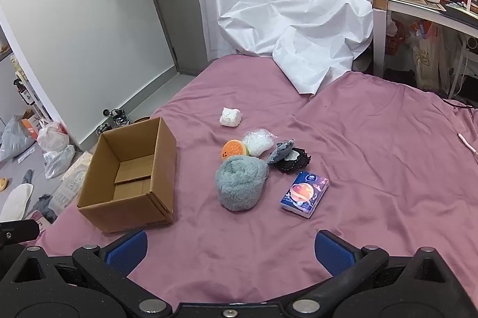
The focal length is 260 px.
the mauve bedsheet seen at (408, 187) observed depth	37.5 centimeters.
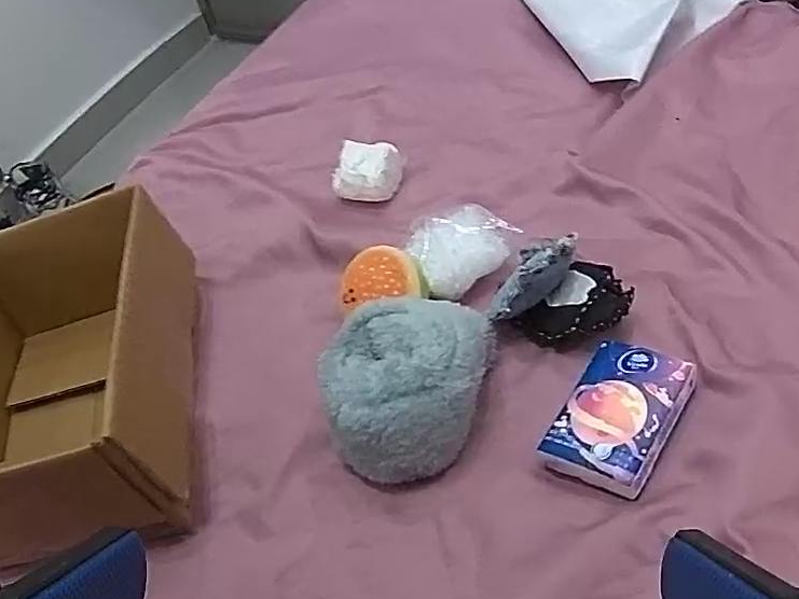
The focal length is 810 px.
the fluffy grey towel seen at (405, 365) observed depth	36.7 centimeters.
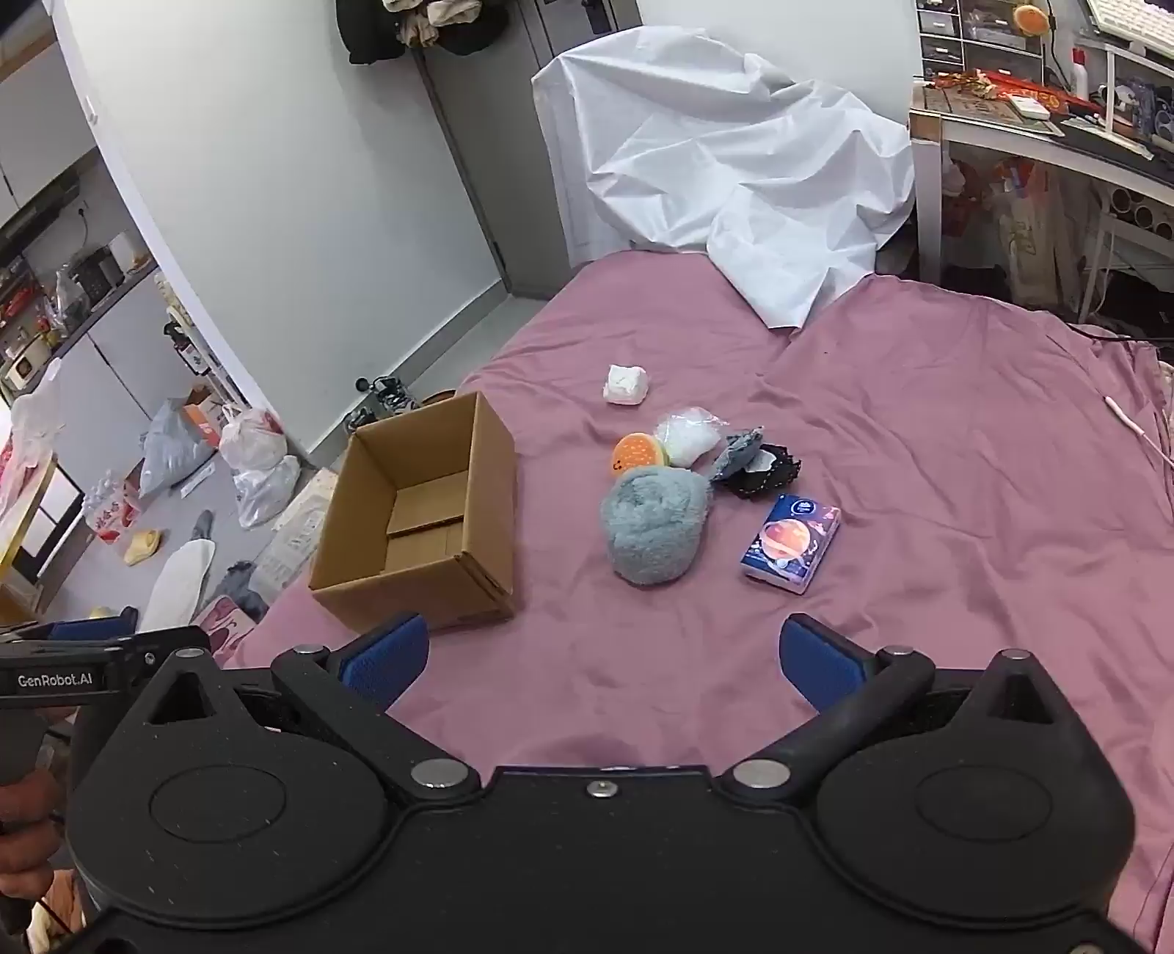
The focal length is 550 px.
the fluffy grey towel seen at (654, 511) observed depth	38.9 centimeters.
